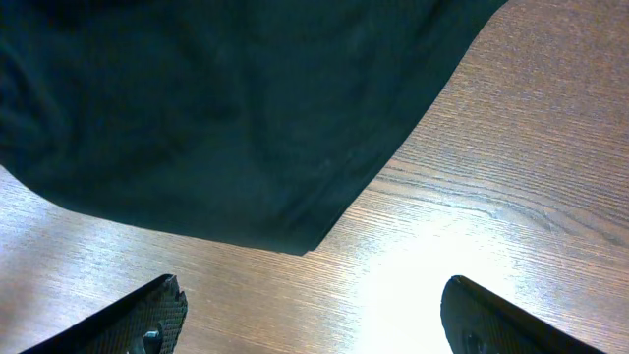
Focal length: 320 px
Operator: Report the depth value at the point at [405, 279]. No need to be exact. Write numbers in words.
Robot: Twenty-seven centimetres
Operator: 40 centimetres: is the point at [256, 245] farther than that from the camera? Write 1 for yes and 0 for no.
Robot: 0
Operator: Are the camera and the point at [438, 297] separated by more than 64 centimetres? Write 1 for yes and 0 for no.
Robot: 0
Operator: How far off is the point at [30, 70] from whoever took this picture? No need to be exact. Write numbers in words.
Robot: Twenty-four centimetres
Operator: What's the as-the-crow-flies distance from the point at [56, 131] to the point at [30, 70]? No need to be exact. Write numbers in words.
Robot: Five centimetres
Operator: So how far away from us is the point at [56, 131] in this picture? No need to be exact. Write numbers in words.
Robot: Twenty-five centimetres
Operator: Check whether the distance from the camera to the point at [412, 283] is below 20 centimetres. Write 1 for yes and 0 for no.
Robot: 0
